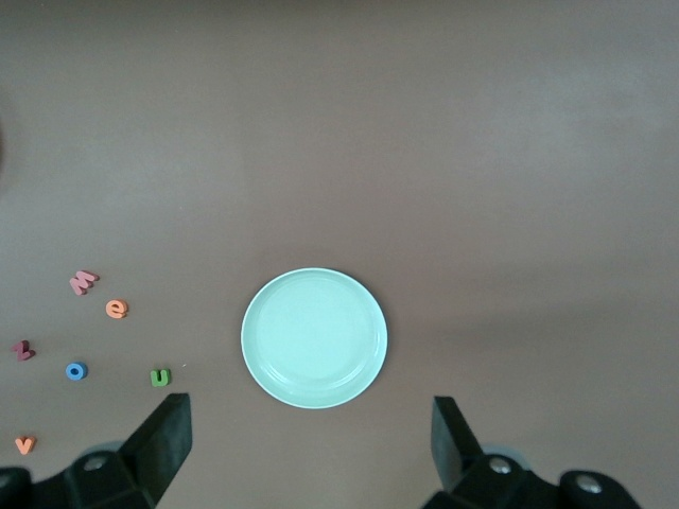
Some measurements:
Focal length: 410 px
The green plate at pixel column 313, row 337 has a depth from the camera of 22.6 in.
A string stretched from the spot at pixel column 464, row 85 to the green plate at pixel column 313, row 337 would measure 15.6 in.
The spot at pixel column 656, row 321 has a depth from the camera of 22.7 in.
